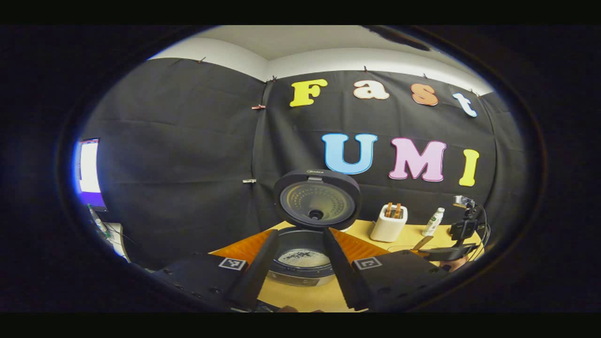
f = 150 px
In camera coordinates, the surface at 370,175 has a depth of 840mm.
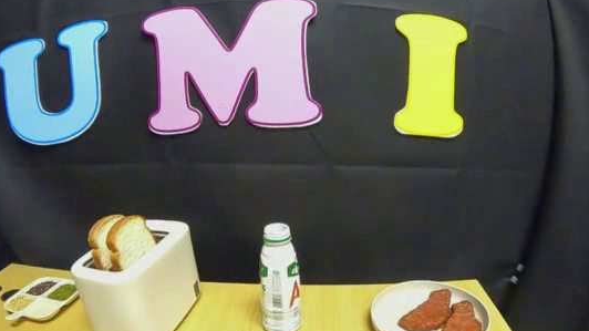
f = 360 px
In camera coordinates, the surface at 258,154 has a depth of 728mm.
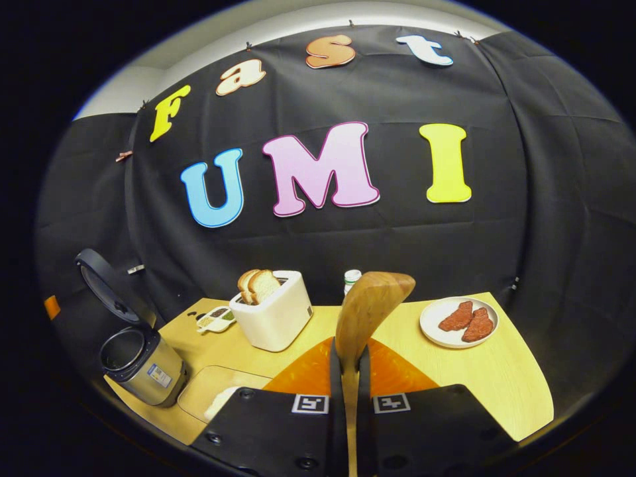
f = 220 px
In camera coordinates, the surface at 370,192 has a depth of 638mm.
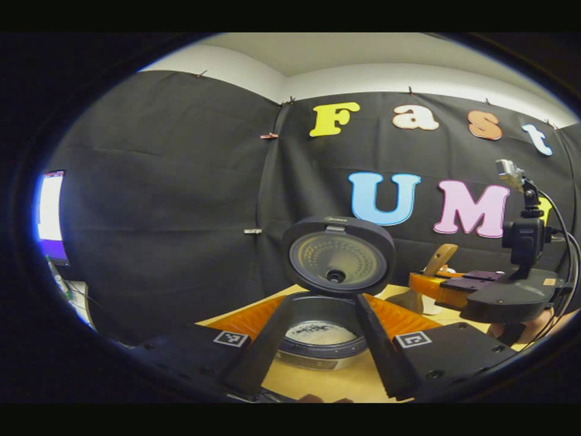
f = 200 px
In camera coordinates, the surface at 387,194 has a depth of 795mm.
